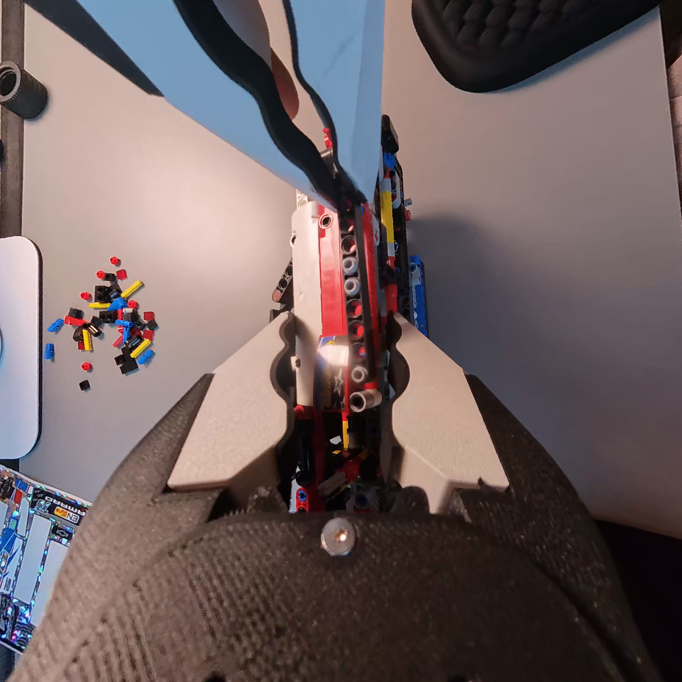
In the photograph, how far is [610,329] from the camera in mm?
204

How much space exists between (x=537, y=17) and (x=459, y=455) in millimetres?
310

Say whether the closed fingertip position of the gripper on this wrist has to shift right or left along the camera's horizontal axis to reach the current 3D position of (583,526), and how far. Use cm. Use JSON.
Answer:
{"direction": "right", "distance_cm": 4.7}

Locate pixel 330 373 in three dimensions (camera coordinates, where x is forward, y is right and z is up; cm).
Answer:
(11.8, -0.4, -1.3)

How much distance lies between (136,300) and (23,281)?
13.4 cm

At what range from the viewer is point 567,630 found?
41 mm

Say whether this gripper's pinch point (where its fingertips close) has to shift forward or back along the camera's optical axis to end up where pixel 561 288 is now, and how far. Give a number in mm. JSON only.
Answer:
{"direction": "forward", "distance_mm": 58}

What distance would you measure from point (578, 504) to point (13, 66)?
0.532 meters

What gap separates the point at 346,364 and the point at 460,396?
0.045 metres

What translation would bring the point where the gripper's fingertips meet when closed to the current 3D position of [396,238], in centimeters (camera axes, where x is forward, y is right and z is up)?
(0.7, 3.1, 4.3)

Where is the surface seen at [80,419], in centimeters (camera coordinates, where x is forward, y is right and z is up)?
(27.8, -25.4, -7.6)

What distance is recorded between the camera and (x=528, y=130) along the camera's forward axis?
219mm

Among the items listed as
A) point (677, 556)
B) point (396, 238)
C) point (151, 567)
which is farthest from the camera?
point (677, 556)

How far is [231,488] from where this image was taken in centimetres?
6.2

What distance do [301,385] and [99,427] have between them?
26.4 centimetres

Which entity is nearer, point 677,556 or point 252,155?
point 252,155

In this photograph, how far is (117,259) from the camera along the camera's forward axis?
0.277 meters

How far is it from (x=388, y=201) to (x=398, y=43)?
0.663 feet

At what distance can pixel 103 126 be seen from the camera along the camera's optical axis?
0.289m

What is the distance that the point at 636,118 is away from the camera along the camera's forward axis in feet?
0.677

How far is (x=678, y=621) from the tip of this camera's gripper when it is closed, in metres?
0.277

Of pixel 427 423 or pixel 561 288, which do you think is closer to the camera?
pixel 427 423

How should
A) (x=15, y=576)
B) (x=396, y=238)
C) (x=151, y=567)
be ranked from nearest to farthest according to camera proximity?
1. (x=151, y=567)
2. (x=396, y=238)
3. (x=15, y=576)

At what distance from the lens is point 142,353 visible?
10.59 inches

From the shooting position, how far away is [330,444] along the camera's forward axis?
0.130 metres

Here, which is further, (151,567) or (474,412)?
(474,412)

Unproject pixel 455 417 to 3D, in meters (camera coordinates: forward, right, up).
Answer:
(0.078, 0.031, -0.021)
